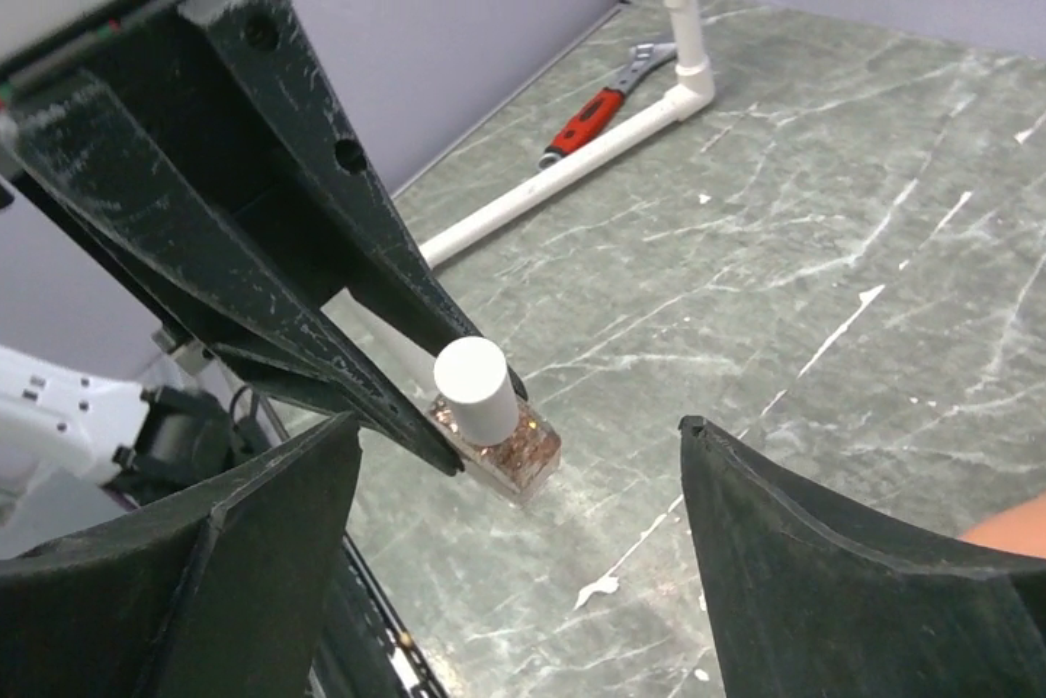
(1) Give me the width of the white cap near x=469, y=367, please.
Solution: About 1.4 centimeters
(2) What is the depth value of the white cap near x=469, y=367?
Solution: About 13.6 centimeters
